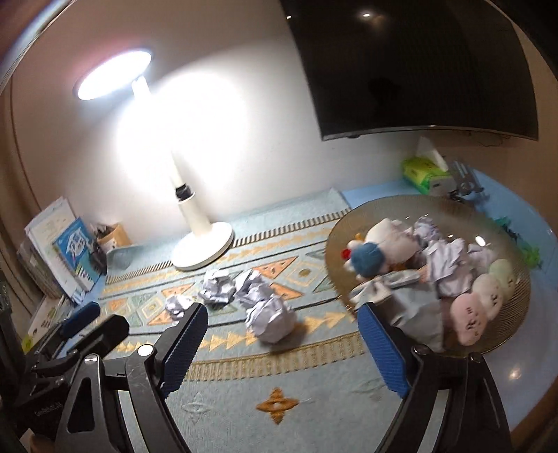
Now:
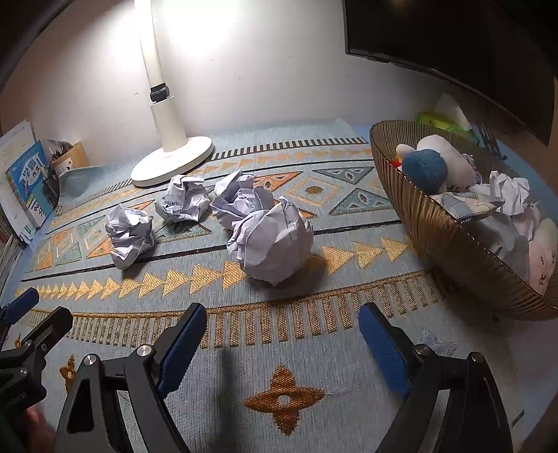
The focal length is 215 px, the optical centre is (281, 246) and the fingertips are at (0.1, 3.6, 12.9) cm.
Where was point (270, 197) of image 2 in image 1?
[270, 289]
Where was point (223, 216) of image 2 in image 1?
[243, 302]
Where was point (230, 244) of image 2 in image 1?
[246, 322]
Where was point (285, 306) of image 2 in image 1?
[280, 355]
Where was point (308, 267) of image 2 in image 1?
[295, 331]
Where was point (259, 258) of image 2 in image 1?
[261, 331]
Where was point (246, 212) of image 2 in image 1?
[256, 300]
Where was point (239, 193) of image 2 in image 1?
[251, 287]
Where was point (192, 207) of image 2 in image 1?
[223, 293]
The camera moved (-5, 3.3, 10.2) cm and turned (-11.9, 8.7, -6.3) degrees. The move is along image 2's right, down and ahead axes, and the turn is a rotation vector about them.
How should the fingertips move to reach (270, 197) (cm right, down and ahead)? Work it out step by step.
Same point in image 1: (270, 289)
Lens distortion: small
Corrected for the turn = (270, 289) rotated by (11.9, -8.7, 6.3) degrees = (235, 241)
Parallax in y = 241 − 197 = 44 px
Pixels from centre = 241 − 246 = -5 px
Depth = (focal length × move down − pixels from centre × move ahead) / parallax = (215 × 3.3 − (-5) × 10.2) / 44 = (709.5 − (-51)) / 44 = 760.5 / 44 = 17.3 cm
Right of the camera = (x − centre x) × depth / focal length = (270 − 281) × 17.3 / 215 = -0.9 cm
Down from the camera = (y − centre y) × depth / focal length = (197 − 246) × 17.3 / 215 = -3.9 cm
From the fingertips = (right, down, depth) − fingertips = (-0.9, -3.9, 17.3) − (0.1, 3.6, 12.9) = (-1.0, -7.5, 4.4) cm
Is that point where the fingertips would close? no
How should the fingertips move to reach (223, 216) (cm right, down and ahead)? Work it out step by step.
Same point in image 1: (243, 302)
Lens distortion: too large to triangulate
Estimated depth ≈ 16.8 cm
Right of the camera ≈ -4.7 cm
Down from the camera ≈ -2.4 cm
From the fingertips = (right, down, depth) − fingertips = (-4.7, -2.4, 16.8) − (0.1, 3.6, 12.9) = (-4.8, -6.0, 3.9) cm
Is that point where the fingertips would close? no
